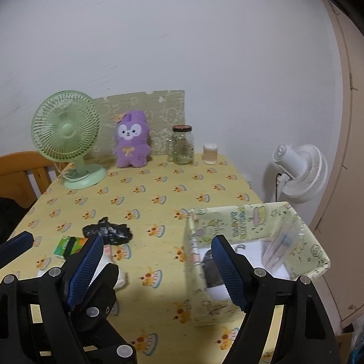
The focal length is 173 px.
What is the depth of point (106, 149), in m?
0.720
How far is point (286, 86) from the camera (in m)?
0.522
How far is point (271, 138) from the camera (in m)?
0.672
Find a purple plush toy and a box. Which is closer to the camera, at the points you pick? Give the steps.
Purple plush toy: pixel (131, 144), depth ~ 60.6 cm
Box: pixel (242, 221), depth ~ 26.0 cm
Comparison: 26.0 < 60.6
Answer: box
